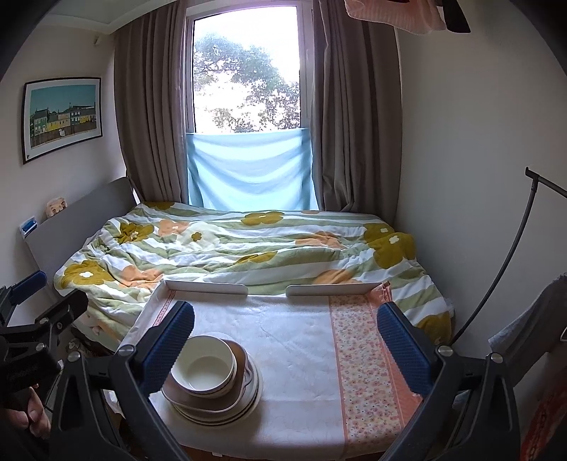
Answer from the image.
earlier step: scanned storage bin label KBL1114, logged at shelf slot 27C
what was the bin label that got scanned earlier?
the scanned bin label was KBL1114.
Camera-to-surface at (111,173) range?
roughly 127 cm
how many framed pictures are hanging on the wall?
just one
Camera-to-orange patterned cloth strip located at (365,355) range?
roughly 41 cm
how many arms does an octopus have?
an octopus has eight arms.
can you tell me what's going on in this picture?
it's a bedroom with a bed under a tall curtained window, a table with stacked dishes in front of it, and black gripper parts showing at the edges.
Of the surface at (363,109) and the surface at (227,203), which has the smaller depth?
the surface at (363,109)
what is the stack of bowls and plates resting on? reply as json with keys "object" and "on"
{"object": "stack of bowls and plates", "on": "table"}
